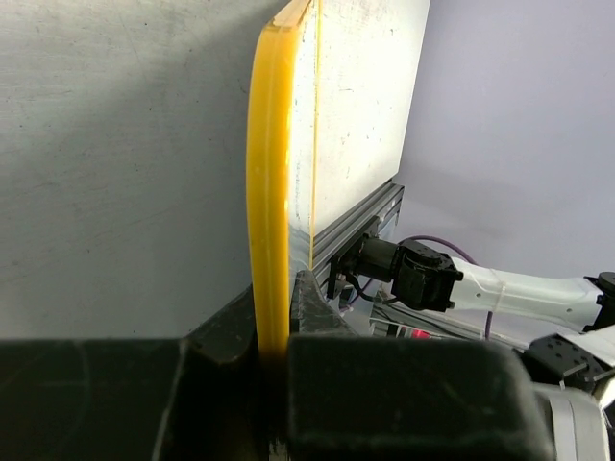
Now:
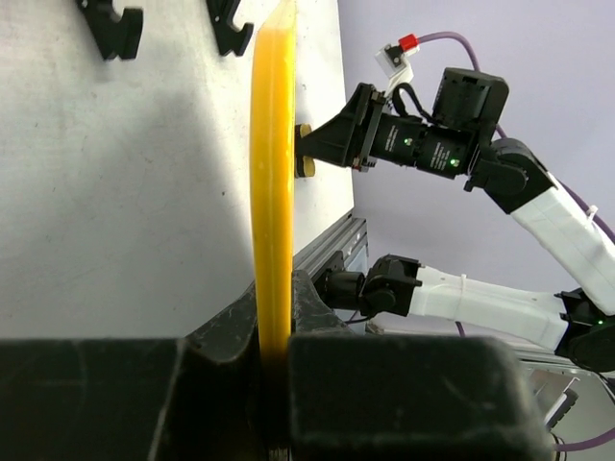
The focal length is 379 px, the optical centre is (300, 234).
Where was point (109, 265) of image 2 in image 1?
[186, 204]
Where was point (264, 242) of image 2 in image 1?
moved
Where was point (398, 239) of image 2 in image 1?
[433, 214]
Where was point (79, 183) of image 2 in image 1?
[175, 106]
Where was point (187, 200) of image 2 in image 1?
hidden
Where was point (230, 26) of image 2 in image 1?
out of view
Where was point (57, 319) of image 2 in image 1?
[130, 258]
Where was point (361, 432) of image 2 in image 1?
on the gripper
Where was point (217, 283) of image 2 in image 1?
hidden
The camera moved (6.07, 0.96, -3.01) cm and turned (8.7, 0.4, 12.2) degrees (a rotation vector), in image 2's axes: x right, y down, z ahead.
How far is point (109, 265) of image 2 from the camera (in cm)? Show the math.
In image 1: (186, 204)
Lens distortion: small
Without the rotation = (186, 204) rotated by (-8.7, -0.4, -12.2) degrees = (185, 286)
Shift in x = 185 − 109 = 76 px
Pixels from centre = 185 − 300 = -115 px
Depth = (focal length × move right − pixels from centre × move ahead) / shift = (379 × 6.07 − (-115) × (-3.01)) / 76 = (2300.53 − 346.15) / 76 = 1954.38 / 76 = 25.7 cm
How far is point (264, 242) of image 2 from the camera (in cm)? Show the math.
In image 1: it moved, so can't triangulate
Estimated depth ≈ 6.6 cm
